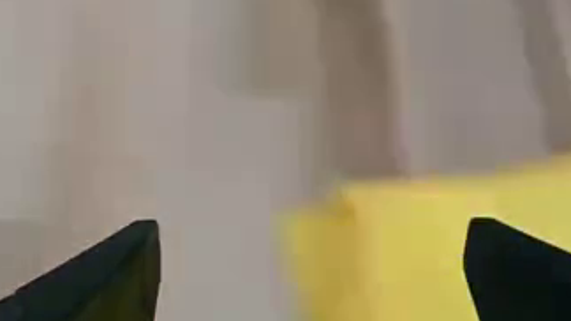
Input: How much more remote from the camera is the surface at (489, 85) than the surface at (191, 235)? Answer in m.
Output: 0.056
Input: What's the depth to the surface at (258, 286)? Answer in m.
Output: 0.204
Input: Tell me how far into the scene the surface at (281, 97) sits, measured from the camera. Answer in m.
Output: 0.238
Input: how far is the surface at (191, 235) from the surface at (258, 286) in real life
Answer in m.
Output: 0.030
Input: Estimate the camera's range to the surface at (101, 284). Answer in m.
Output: 0.074
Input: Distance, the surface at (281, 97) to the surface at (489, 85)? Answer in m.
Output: 0.097
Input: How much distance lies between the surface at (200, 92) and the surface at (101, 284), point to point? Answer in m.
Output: 0.163
